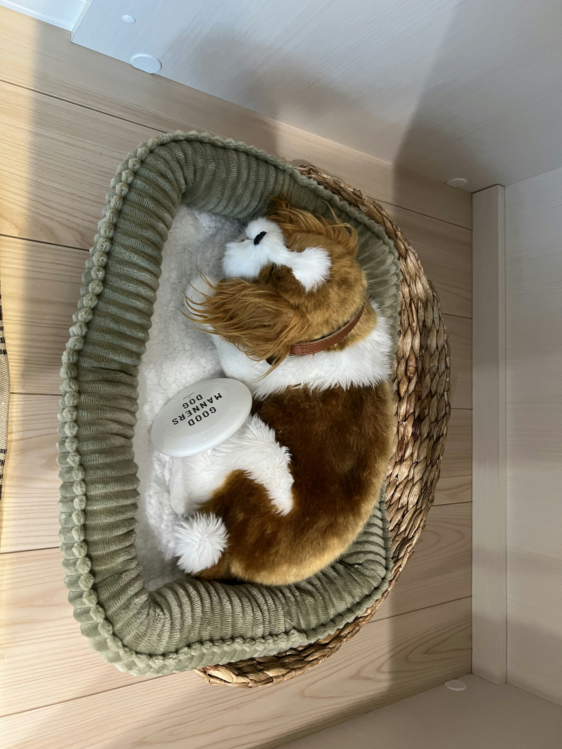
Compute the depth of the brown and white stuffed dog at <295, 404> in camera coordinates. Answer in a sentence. The camera is separated from the brown and white stuffed dog at <295, 404> by 19.6 inches.
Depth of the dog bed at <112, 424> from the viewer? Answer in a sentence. Looking through the camera, the dog bed at <112, 424> is about 17.6 inches away.
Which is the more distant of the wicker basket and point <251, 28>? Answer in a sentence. As for the wicker basket and point <251, 28>, the farther away is the wicker basket.
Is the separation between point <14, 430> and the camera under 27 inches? Yes.
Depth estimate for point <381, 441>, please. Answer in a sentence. Looking through the camera, point <381, 441> is about 20.2 inches away.
